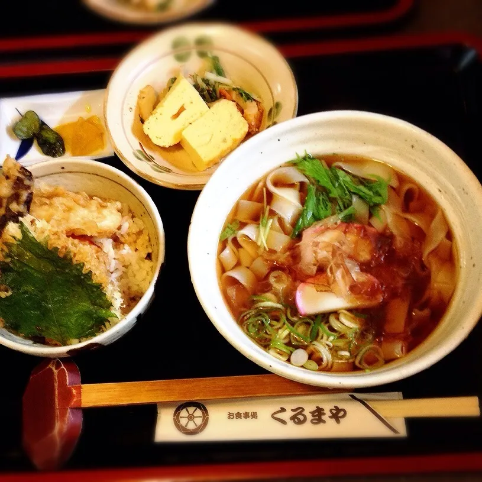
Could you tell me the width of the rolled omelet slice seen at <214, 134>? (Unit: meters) around 0.034 meters
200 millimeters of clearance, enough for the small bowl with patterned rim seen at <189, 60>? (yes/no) yes
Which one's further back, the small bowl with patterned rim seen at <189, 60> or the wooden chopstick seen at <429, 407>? the small bowl with patterned rim
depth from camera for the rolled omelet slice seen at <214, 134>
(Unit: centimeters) around 46.7 centimeters
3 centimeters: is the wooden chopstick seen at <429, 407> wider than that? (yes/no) no
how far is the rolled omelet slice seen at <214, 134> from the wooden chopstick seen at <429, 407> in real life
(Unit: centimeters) around 23.6 centimeters
